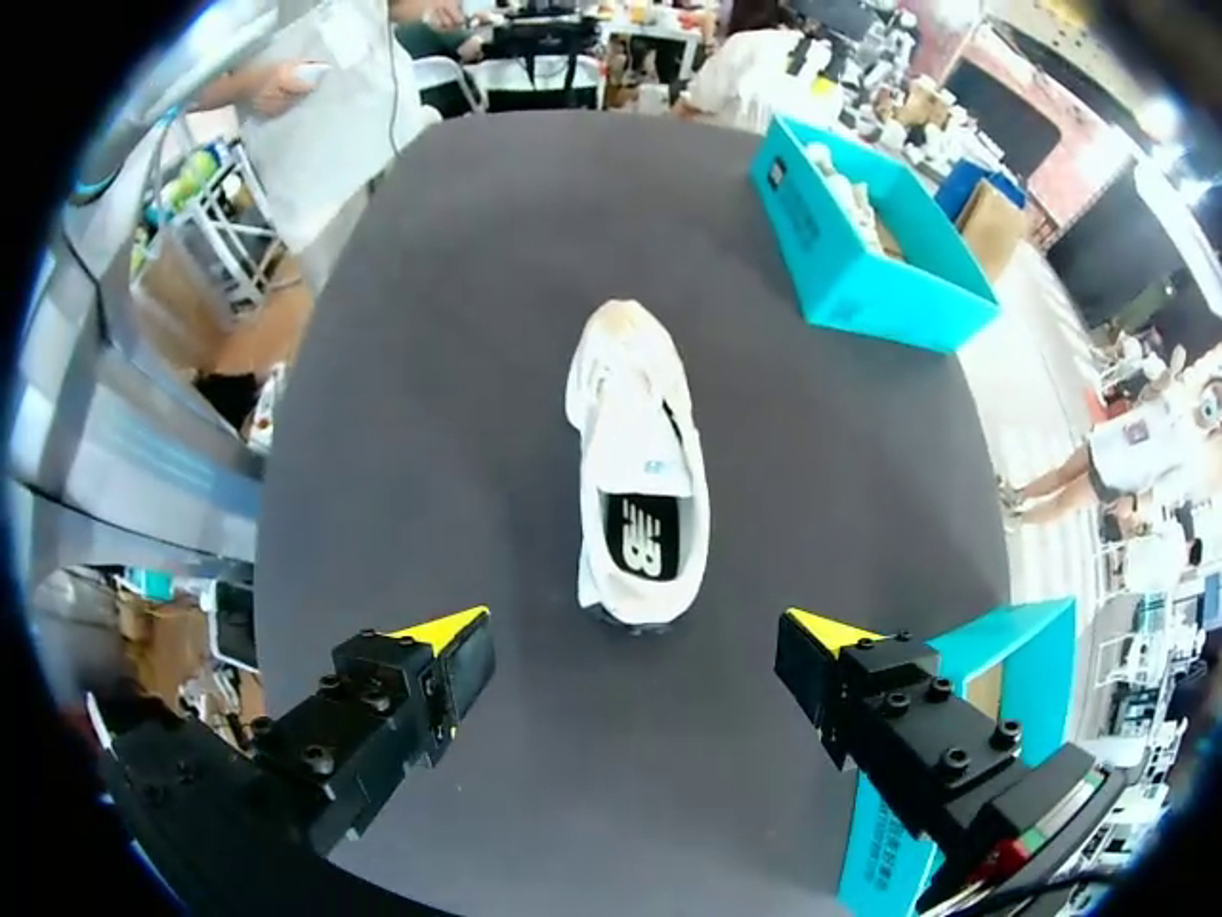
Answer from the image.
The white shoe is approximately 8.9 cm in width.
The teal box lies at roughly 32.8 cm from the camera.
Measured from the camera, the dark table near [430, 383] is 36.3 cm away.
